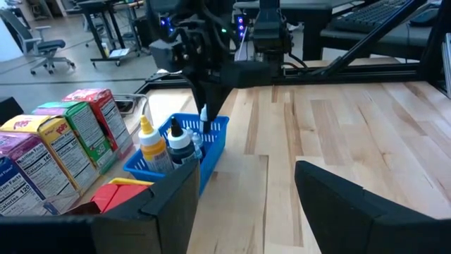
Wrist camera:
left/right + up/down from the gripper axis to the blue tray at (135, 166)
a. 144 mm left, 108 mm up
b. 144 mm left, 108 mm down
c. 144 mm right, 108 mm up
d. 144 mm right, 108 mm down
b.
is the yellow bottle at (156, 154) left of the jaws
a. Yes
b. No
a.
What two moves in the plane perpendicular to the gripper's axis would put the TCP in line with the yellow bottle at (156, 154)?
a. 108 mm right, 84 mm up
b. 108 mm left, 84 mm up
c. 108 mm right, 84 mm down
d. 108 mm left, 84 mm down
d.
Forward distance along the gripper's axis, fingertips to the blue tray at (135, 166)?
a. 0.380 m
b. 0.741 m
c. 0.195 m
c.
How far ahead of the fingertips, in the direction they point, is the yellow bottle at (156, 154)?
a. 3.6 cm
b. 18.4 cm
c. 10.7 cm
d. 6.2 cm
b.
